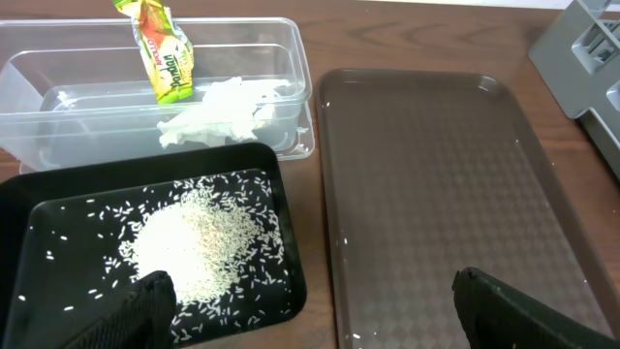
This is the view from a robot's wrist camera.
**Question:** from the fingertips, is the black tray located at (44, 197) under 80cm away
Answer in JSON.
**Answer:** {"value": true}

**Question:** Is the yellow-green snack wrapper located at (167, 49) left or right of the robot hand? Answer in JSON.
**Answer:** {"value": "left"}

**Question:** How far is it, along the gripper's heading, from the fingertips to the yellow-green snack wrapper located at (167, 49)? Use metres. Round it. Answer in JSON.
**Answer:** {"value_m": 0.32}

